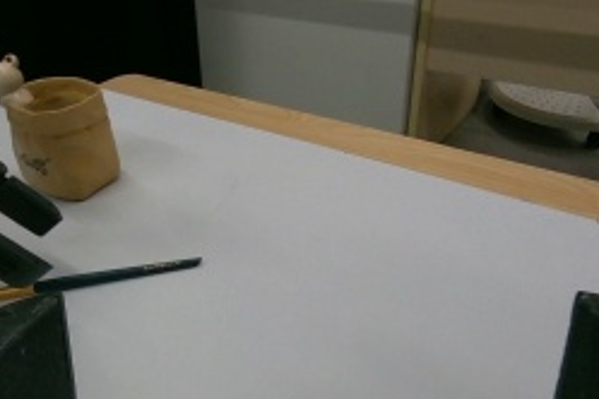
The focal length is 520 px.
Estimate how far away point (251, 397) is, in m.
0.262
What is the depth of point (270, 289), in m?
0.325
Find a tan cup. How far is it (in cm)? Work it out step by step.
Location: (63, 140)
Edge pixels: (48, 80), (77, 201)
Span in the image = √((77 − 48)² + (201 − 80)²) = 124 px
Physical span ≈ 10.1 cm
Depth = focal length × physical span / span in the image = 520 × 10.1 / 124 = 42.4 cm
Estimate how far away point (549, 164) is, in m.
1.592
